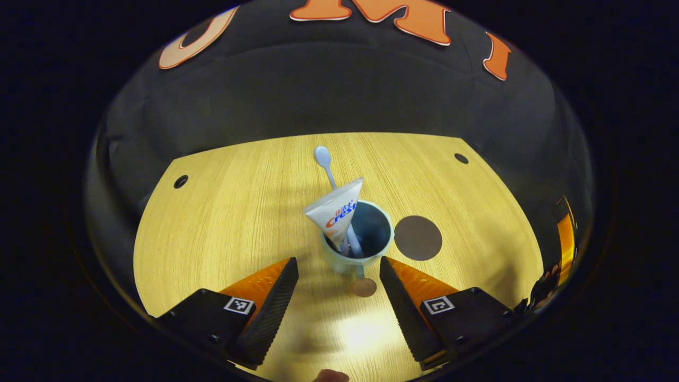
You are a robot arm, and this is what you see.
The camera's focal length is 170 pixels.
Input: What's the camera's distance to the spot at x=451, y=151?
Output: Approximately 0.49 m.
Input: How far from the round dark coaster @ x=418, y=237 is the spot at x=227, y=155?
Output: Approximately 0.57 m.
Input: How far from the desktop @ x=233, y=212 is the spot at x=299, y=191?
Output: Approximately 0.16 m.
